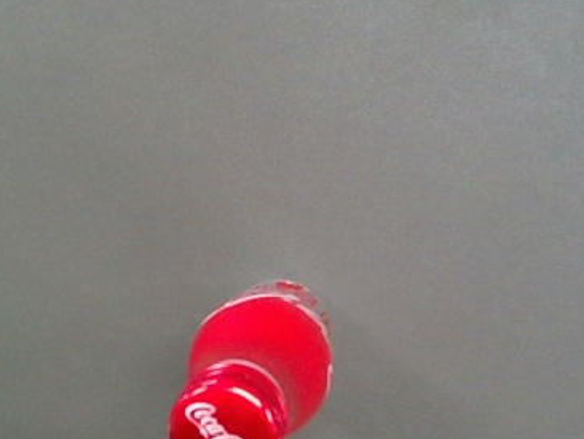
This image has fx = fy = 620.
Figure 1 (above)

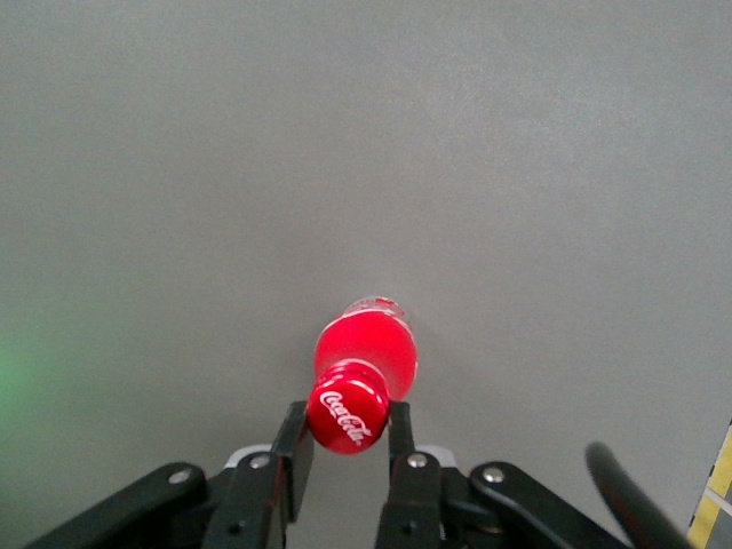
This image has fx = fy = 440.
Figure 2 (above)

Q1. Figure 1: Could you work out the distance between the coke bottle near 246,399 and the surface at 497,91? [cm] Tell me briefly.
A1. They're about 24.9 centimeters apart.

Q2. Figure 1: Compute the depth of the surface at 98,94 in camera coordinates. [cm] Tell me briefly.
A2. 32.8 centimeters, roughly.

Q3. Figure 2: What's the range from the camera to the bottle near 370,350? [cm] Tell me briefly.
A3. It's about 16.1 centimeters away.

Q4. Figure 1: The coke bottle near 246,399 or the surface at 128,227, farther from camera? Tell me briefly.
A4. the surface at 128,227

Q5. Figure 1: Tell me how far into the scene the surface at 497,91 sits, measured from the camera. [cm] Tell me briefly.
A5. About 32.4 centimeters.

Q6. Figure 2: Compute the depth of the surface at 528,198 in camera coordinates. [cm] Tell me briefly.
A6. Depth: 31.9 centimeters.

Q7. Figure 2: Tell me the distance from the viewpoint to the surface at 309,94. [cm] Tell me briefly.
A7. Estimated at 32.0 centimeters.

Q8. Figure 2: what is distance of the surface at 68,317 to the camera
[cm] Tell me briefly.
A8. 34.6 centimeters.

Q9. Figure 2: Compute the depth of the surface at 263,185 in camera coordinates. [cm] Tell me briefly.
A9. Somewhere near 32.8 centimeters.

